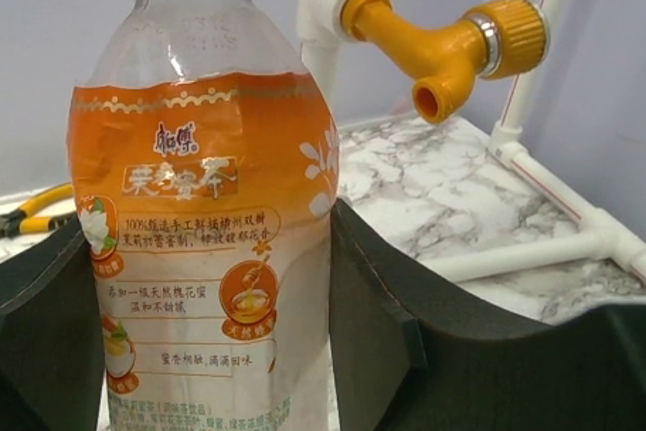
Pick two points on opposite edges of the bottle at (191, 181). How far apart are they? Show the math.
Real size ≈ 5.5 cm
Endpoints: (72, 181), (336, 181)
Apparent size = 336 - 72 = 264 px
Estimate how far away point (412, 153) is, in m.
0.738
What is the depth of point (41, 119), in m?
0.594
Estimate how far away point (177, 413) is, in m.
0.110
